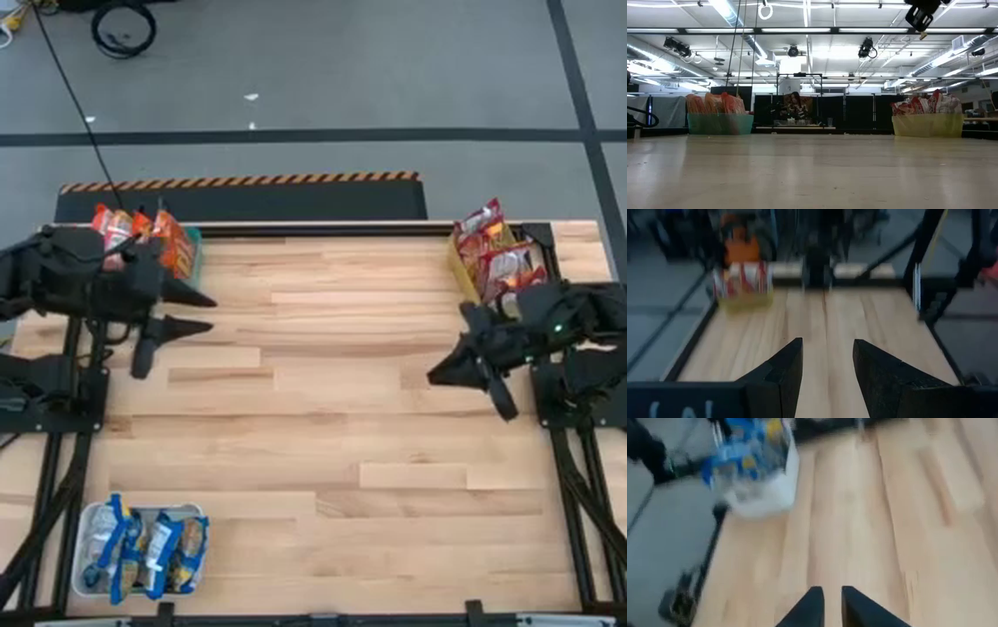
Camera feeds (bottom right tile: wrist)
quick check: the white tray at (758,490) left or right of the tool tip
left

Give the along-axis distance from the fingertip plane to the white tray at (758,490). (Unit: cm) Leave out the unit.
42.8

